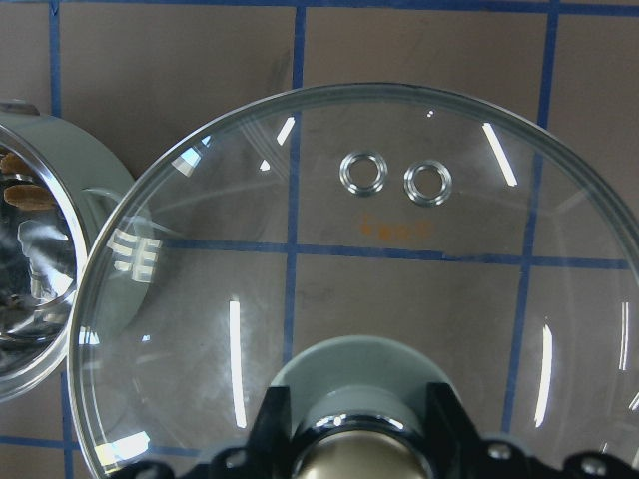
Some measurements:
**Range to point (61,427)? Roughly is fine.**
The depth is 20 inches.

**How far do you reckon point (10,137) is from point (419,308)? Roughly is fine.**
Around 15 inches, point to point.

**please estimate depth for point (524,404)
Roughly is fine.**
16 inches from the camera.

